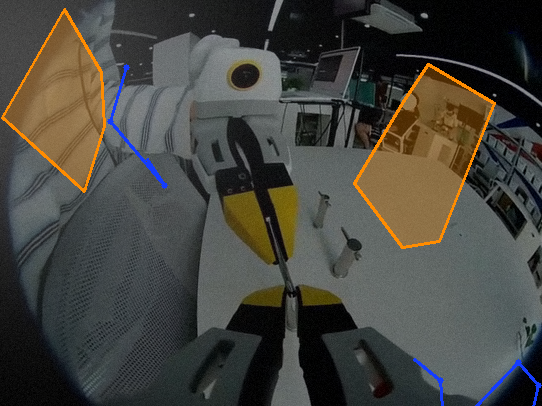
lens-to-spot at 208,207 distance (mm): 332
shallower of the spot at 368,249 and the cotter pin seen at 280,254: cotter pin seen at 280,254
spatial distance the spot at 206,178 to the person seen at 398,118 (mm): 2559
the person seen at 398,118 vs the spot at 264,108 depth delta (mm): 1639
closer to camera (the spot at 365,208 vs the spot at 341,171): spot at 365,208
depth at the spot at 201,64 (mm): 103
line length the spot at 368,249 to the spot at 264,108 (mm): 259
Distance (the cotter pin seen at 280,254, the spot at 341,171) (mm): 423
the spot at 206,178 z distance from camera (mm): 114
